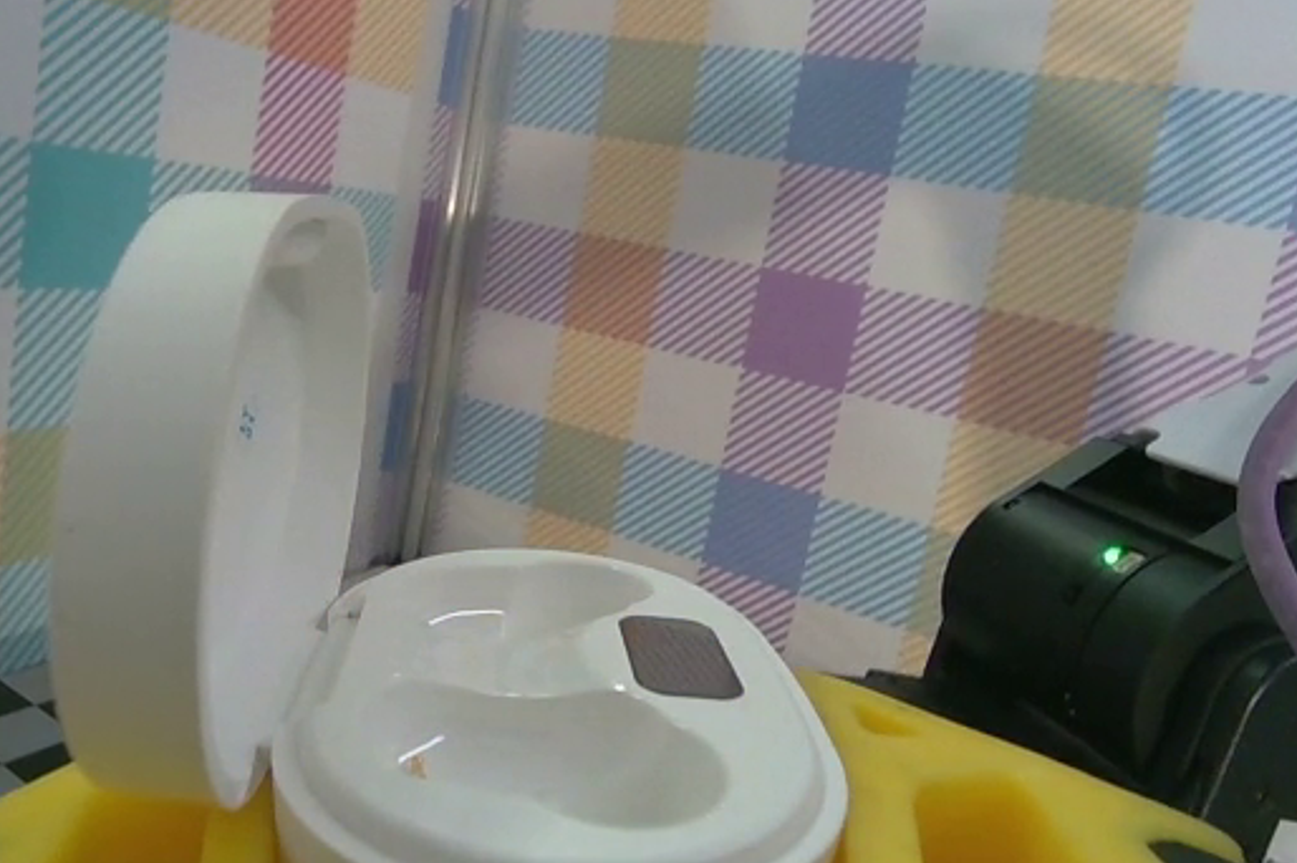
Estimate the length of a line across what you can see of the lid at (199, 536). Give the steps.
Physical span ≈ 3.8 cm
Edge pixels: (160, 793), (252, 194)
Span in pixels = √((252 - 160)² + (793 - 194)²) = 606 px
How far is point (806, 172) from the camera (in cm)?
81.2
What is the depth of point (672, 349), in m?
0.877
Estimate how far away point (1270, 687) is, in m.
0.207
